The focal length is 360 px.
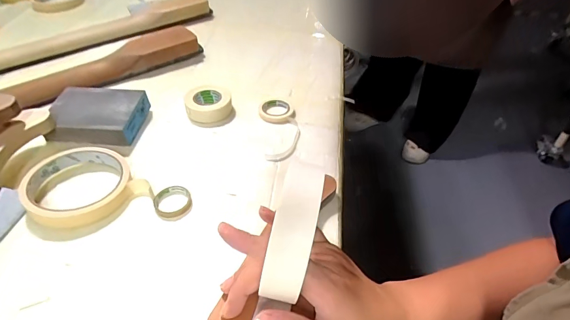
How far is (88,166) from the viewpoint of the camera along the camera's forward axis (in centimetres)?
37.7

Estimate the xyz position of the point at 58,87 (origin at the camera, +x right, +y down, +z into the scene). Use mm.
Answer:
(-306, -97, 491)

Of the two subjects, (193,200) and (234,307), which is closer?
(234,307)

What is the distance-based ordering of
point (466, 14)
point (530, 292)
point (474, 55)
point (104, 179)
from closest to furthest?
1. point (530, 292)
2. point (104, 179)
3. point (466, 14)
4. point (474, 55)

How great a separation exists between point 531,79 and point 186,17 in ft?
5.392

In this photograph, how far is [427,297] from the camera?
27.8cm

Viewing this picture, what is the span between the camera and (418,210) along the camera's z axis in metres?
1.525

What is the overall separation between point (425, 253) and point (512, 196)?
1.399 ft

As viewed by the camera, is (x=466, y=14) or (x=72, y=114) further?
(x=466, y=14)

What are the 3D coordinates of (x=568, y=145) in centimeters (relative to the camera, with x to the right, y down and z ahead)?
(103.7, -5.1, 133.2)

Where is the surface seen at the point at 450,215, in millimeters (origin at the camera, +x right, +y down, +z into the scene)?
(701, 234, 1539)

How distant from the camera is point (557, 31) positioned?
175.5cm

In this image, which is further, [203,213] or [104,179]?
[104,179]

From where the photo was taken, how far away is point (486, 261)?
0.325 meters

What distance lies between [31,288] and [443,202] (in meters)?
1.500

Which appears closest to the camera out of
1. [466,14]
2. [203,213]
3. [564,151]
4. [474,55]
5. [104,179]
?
[203,213]

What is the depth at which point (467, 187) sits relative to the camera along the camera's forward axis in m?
1.487

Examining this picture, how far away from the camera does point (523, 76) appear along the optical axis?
1.638m

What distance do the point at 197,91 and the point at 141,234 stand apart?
20.2cm

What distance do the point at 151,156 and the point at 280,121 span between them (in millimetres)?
152

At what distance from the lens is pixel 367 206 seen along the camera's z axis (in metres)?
1.502

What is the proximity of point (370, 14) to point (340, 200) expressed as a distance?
53.6 centimetres

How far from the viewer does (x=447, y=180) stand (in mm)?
1464
